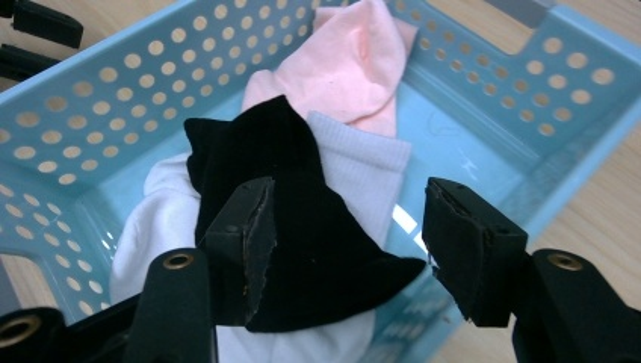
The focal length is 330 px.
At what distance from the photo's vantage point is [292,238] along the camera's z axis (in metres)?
0.173

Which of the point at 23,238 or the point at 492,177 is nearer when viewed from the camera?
the point at 23,238

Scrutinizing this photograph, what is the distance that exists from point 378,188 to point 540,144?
0.382 ft

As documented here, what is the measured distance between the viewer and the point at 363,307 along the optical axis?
0.163 metres

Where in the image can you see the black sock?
(303, 227)

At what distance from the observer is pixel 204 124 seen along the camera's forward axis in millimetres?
200

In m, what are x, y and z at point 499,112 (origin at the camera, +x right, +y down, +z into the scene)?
(0.126, -0.048, 0.229)

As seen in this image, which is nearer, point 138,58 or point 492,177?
point 138,58

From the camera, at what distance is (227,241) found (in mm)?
70

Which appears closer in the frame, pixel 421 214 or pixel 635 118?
pixel 635 118

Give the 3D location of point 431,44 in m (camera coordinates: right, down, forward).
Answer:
(0.083, -0.101, 0.242)

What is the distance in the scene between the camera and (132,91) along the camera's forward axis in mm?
195

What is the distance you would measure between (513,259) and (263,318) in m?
0.129

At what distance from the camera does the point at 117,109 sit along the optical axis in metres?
0.196

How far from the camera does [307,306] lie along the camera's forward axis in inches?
6.41

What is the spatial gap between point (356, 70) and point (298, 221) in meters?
0.137

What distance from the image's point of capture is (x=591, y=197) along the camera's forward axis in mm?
217

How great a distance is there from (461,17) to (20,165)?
0.342 m
